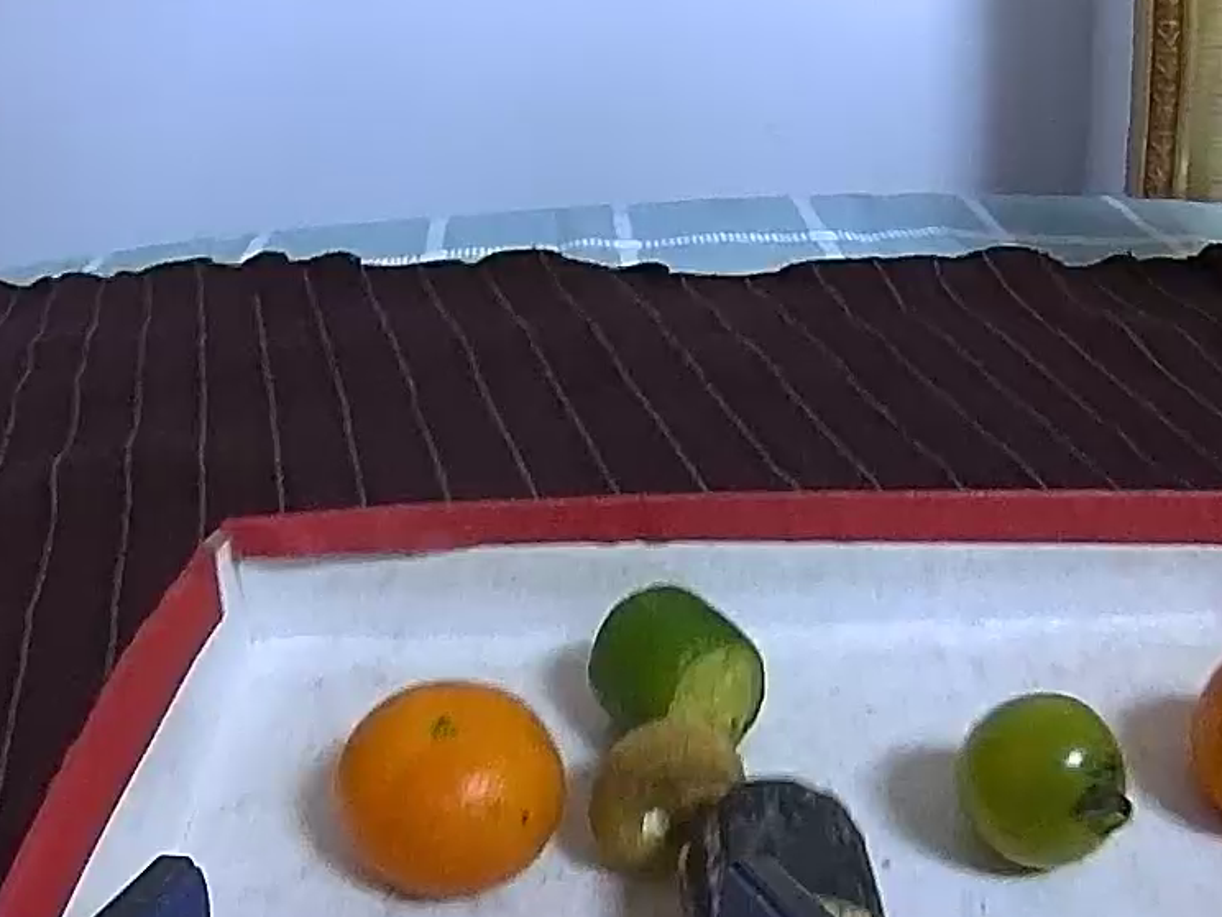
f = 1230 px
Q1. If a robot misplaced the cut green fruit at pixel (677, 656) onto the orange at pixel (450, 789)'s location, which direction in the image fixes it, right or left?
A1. right

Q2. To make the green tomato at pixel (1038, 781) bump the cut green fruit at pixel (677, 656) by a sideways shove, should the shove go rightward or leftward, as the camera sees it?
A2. leftward

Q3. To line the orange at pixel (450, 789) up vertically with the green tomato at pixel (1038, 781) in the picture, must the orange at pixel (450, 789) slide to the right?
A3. yes

